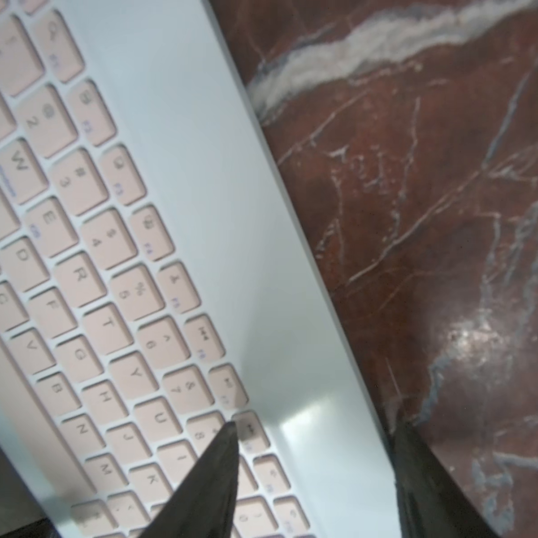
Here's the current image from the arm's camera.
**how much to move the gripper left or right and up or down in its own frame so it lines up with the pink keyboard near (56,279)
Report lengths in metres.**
0.085 metres to the left; 0.040 metres up.

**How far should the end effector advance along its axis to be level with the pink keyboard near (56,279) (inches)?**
0.9 inches.

